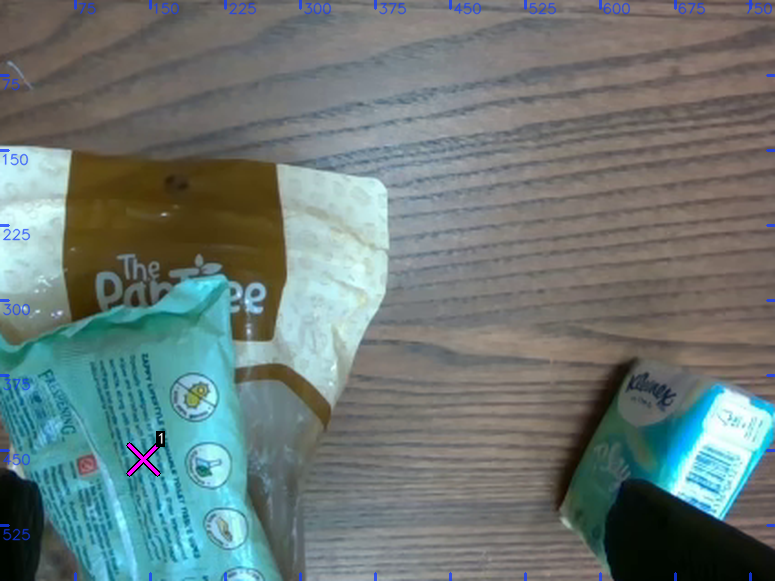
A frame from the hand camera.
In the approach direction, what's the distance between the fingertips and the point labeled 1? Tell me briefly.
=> 0.054 meters from the fingertips.
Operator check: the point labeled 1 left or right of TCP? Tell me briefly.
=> The point labeled 1? left.
